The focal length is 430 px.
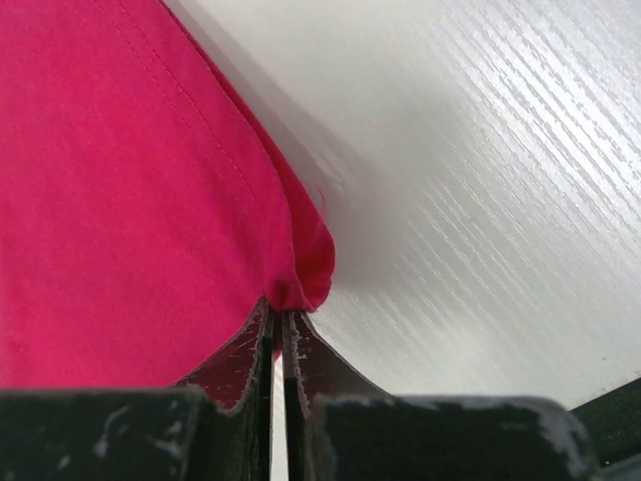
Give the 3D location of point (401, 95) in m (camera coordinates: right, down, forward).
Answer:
(0.025, -0.045, 0.136)

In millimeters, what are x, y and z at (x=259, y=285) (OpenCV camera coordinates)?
(-23, 17, 160)

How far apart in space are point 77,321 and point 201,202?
0.285ft

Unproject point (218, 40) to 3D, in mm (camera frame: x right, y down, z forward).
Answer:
(-35, -68, 144)

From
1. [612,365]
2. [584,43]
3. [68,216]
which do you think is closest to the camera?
[584,43]

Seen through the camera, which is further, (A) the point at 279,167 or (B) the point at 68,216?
(B) the point at 68,216

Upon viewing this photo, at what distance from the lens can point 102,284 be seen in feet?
0.582

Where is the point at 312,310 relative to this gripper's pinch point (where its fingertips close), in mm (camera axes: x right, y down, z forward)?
(11, 4, 14)

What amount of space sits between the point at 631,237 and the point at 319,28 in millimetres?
113

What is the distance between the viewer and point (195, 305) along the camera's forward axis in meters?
0.170

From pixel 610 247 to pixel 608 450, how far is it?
72mm

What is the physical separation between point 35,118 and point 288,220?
111 millimetres

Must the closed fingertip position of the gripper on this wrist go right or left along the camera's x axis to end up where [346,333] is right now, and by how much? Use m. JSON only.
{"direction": "right", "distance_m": 0.023}

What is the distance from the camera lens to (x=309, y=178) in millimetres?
151

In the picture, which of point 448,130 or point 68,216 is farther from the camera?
point 68,216

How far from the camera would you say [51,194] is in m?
0.171

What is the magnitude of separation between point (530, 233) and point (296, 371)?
0.094 metres

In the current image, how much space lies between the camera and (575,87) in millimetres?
126

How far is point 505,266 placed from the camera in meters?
0.144

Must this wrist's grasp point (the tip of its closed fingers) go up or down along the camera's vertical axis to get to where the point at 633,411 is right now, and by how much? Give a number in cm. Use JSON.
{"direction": "down", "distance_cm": 3.4}

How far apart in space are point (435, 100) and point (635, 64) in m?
0.052

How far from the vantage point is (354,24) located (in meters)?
0.134

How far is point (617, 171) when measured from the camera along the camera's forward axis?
12.9cm

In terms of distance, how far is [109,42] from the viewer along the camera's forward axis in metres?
0.149

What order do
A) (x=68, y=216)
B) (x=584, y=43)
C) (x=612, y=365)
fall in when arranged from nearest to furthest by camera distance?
(x=584, y=43) → (x=612, y=365) → (x=68, y=216)

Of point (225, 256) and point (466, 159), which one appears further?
point (225, 256)

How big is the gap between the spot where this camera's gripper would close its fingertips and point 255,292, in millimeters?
17
